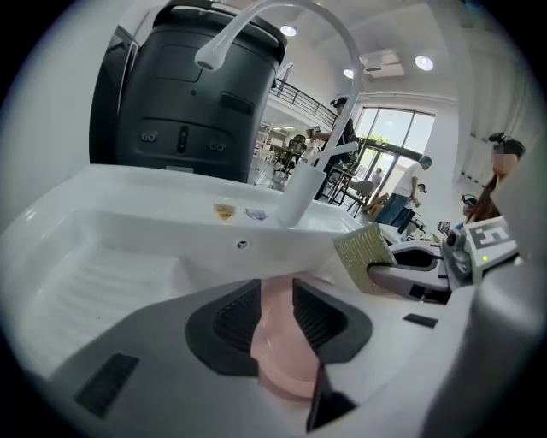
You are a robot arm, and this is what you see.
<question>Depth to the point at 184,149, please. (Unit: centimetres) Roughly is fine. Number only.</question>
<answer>35</answer>
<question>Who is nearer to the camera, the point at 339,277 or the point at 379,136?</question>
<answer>point at 339,277</answer>
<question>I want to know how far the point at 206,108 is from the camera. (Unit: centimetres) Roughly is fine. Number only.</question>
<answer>31</answer>
